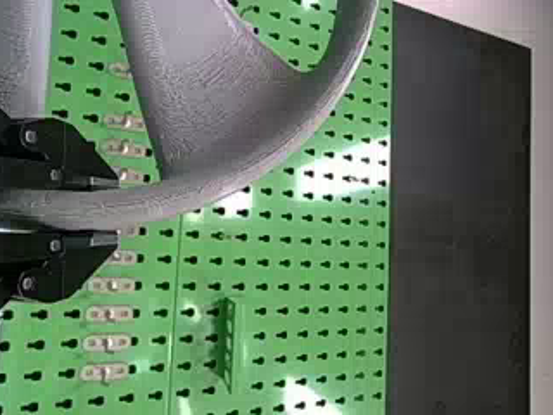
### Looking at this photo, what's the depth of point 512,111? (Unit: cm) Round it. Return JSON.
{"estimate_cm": 120}

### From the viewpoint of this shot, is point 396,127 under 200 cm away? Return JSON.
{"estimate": true}

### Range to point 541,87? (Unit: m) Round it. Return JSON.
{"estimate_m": 1.26}

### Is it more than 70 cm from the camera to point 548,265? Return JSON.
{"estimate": true}

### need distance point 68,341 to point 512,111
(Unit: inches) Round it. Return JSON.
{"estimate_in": 53}

